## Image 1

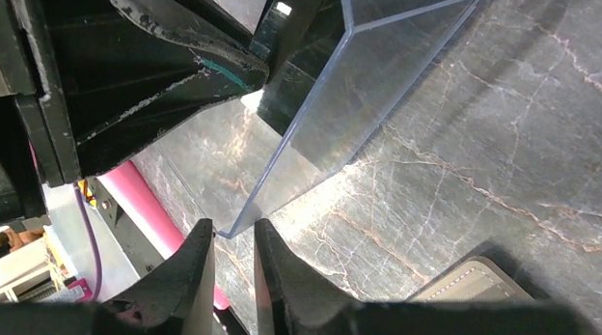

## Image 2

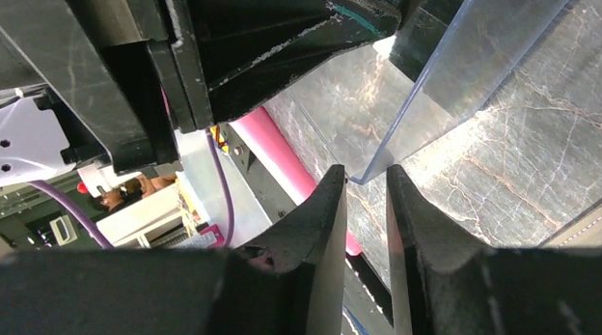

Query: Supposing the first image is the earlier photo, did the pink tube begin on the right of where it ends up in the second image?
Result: no
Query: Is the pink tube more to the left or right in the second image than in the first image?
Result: right
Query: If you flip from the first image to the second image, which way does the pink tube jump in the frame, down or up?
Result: up
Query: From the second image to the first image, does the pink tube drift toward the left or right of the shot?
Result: left
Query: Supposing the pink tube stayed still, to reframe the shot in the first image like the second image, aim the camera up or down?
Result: down
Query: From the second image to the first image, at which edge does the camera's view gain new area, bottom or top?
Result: top
